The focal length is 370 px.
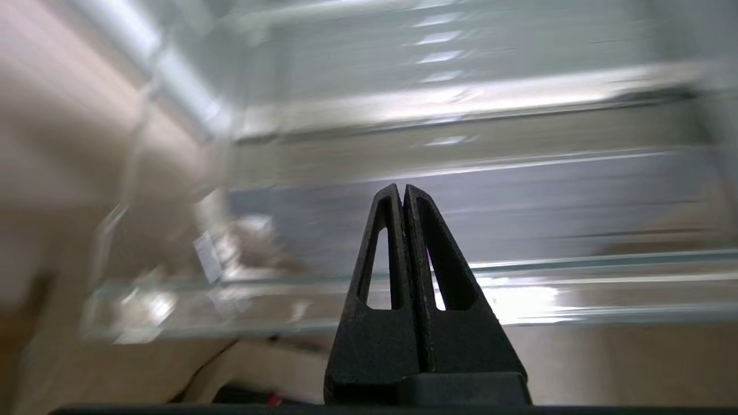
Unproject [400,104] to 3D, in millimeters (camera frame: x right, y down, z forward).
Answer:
(36, -110, 401)

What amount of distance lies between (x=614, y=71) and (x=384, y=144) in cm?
24.1

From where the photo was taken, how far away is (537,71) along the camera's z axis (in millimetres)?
371

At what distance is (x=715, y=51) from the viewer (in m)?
0.335

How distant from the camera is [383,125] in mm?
424

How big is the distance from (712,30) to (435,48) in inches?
9.69

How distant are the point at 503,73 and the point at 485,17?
2.55 inches

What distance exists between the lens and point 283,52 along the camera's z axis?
40.3 centimetres

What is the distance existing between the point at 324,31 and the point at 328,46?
18mm

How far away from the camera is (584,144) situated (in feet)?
1.257

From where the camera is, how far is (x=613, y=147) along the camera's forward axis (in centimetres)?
37.5

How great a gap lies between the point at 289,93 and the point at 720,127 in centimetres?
42.6

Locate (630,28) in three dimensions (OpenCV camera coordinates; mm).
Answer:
(259, -174, 360)

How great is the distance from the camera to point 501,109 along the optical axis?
0.401m

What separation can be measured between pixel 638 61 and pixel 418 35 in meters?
0.219

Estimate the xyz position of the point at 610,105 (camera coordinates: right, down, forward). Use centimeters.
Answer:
(25.8, -10.7, 38.9)

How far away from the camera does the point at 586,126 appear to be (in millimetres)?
389

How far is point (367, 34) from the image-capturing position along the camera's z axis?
15.78 inches
